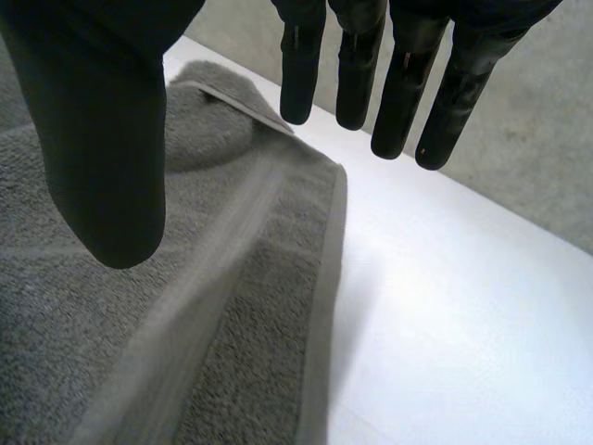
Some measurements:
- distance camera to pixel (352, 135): 25.3in
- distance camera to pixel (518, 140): 22.9in
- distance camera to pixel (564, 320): 16.4in
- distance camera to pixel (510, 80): 21.9in
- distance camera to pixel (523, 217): 24.4in
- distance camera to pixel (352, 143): 24.4in
